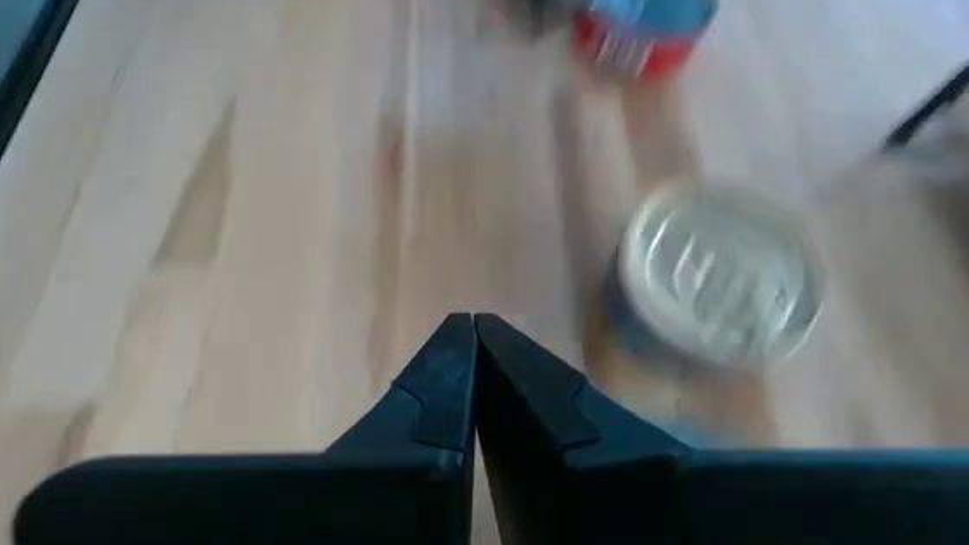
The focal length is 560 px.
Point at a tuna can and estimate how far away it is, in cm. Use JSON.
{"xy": [713, 298], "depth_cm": 23.5}
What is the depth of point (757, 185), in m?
0.320
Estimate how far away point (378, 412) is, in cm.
6.7
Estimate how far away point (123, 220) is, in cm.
29.8
